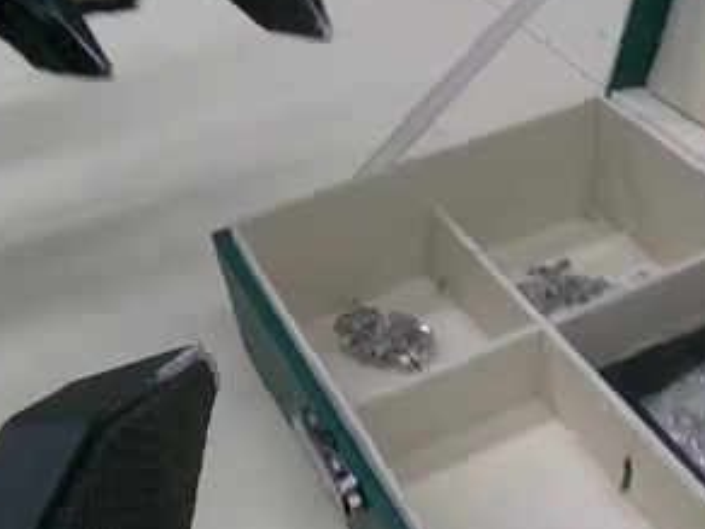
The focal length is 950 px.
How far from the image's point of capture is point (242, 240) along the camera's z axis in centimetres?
32.3

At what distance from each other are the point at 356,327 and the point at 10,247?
181 millimetres

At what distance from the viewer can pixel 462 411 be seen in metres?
0.316

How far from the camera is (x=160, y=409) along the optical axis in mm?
88

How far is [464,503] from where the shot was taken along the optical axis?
29.9 centimetres

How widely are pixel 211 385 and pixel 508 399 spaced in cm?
23.2

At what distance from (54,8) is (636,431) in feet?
0.673

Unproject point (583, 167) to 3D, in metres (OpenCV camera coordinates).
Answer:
(0.097, -0.040, 0.389)

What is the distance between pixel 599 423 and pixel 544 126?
0.133 m

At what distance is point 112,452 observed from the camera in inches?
2.99

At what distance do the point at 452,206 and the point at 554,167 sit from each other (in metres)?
0.048

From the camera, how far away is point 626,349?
0.333m

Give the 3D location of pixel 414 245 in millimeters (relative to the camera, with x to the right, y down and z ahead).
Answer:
(25, -7, 374)

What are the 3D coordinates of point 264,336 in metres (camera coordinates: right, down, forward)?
(-0.027, 0.024, 0.307)

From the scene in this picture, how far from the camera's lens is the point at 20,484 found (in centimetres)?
7.0

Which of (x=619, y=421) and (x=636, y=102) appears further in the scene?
(x=636, y=102)

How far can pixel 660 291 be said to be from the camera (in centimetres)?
32.7

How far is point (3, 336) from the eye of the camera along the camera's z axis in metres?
0.404

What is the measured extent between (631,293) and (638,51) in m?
0.115
